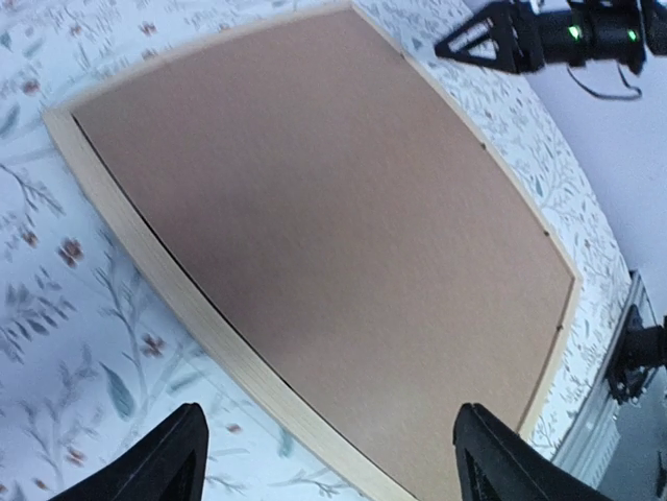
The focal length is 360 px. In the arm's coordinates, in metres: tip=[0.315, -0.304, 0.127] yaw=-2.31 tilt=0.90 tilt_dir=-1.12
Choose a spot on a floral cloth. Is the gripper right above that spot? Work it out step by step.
Floral cloth: at (98, 360)
Spot straight below the gripper: (251, 399)
Error right in the image ≈ -0.091 m
Error up in the image ≈ 0.013 m
Image right, in the arm's axes = (cos(yaw), sin(yaw)) = (cos(-2.31), sin(-2.31)) = (-0.674, -0.739)
Image up, in the arm's axes = (-sin(yaw), cos(yaw)) = (0.739, -0.674)
Move = error right · image right + error up · image up = -0.091 · (-0.674, -0.739) + 0.013 · (0.739, -0.674) = (0.071, 0.058) m
New position = tip + move = (0.315, -0.304) + (0.071, 0.058) = (0.386, -0.246) m
Length of the move = √(0.071² + 0.058²) = 0.092 m
Lined up (within 0.02 m)? 0.092 ≥ 0.02, so no
